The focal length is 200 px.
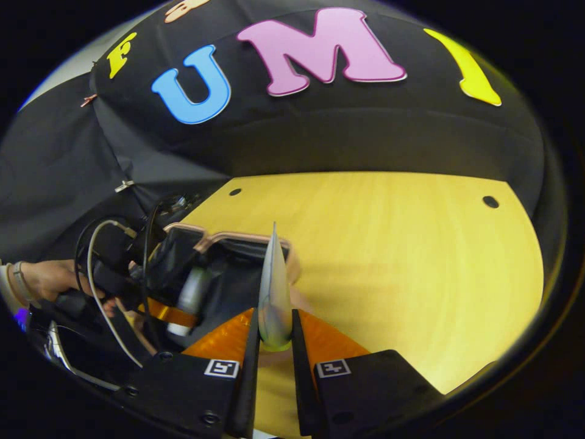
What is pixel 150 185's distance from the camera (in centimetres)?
71.7

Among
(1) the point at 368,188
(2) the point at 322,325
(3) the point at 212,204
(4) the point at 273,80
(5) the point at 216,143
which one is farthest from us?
(3) the point at 212,204

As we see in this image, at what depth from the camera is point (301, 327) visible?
0.11m

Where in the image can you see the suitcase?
(222,268)

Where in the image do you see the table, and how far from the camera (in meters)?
[399,256], 0.333 meters

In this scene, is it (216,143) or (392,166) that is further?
(216,143)

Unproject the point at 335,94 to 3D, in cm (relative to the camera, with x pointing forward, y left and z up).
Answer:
(39.4, -12.1, 36.3)

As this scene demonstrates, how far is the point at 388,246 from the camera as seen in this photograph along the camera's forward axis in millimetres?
361

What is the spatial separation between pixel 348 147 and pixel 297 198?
239mm

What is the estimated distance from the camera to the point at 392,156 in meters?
0.50

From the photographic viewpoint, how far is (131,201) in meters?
0.66

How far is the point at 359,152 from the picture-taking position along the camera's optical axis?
0.54 metres

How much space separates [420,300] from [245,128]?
678 mm

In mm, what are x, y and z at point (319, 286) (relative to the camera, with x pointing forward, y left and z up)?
(336, -51, -138)

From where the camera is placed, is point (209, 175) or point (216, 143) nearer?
point (216, 143)

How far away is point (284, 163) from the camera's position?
0.66 metres

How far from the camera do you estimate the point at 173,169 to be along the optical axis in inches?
28.87

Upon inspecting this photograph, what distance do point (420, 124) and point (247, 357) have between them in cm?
60.2

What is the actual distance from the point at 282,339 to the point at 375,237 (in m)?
0.34
